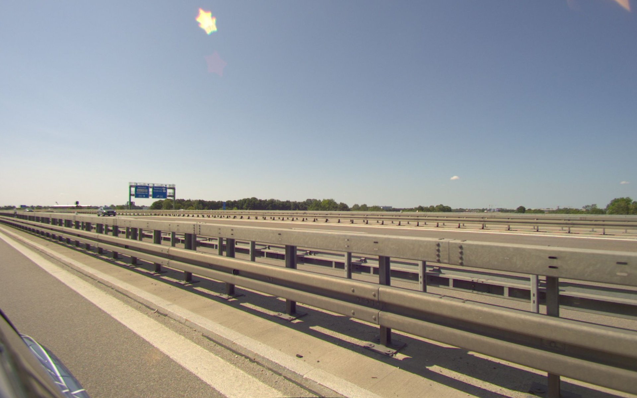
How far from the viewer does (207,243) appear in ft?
28.8

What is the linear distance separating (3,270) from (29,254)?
9.95 ft

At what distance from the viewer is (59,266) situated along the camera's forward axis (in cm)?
816

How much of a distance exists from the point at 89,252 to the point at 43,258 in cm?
108

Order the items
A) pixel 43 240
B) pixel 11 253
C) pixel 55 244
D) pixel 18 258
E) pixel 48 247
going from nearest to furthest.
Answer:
pixel 18 258 → pixel 11 253 → pixel 48 247 → pixel 55 244 → pixel 43 240

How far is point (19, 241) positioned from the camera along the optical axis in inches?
560

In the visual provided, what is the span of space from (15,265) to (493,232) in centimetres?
1954

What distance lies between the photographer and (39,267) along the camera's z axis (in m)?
7.97

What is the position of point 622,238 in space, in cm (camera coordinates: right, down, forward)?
(1335, 173, 1432)

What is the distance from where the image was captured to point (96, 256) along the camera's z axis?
359 inches

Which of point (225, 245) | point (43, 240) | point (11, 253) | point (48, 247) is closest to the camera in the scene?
point (225, 245)

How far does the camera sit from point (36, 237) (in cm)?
1533

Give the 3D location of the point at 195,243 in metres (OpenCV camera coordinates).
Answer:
(-3.25, 1.23, 9.11)

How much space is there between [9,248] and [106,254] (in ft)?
18.5

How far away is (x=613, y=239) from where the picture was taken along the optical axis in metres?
14.1

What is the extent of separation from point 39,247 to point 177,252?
4.42 meters

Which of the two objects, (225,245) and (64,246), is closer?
(225,245)

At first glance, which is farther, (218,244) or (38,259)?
(38,259)

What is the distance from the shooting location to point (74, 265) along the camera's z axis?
7705mm

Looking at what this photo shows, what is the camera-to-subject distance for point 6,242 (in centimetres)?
1403

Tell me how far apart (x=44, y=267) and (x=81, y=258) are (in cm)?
81

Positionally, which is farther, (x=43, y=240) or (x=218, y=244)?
(x=43, y=240)

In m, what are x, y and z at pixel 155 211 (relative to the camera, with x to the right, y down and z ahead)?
(-26.80, 2.26, 56.01)
